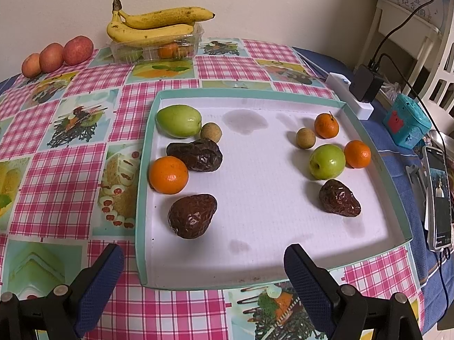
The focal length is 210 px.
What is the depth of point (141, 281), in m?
0.138
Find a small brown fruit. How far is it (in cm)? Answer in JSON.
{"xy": [305, 137], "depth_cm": 23.0}
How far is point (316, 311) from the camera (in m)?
0.065
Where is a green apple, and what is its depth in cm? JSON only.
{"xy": [326, 162], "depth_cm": 19.5}
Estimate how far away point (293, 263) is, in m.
0.093
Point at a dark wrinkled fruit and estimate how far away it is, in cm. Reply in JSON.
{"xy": [195, 155], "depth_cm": 19.4}
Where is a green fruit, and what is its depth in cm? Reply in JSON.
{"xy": [178, 121], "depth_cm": 21.8}
